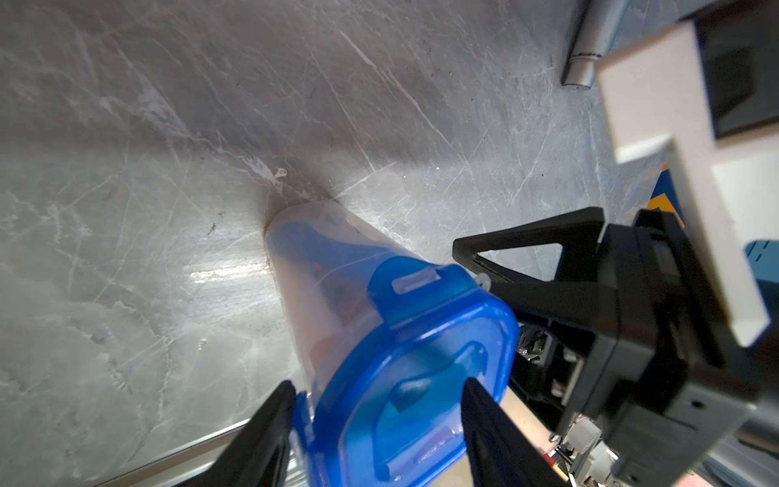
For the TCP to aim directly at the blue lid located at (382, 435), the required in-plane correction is 1 mm right and 5 mm down.
